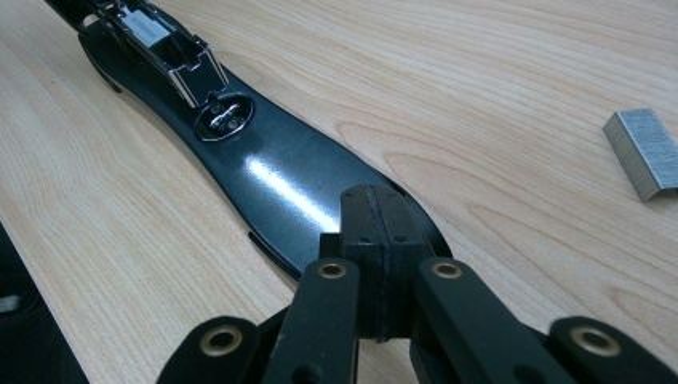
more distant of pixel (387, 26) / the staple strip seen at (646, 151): pixel (387, 26)
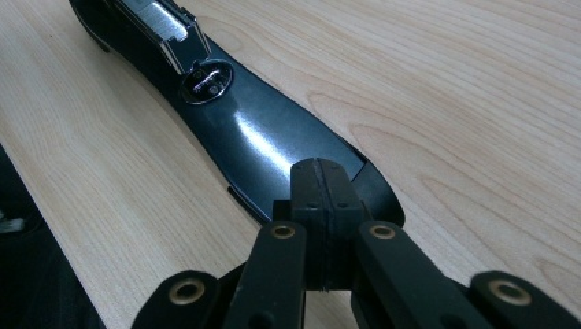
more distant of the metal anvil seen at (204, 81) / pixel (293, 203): the metal anvil seen at (204, 81)
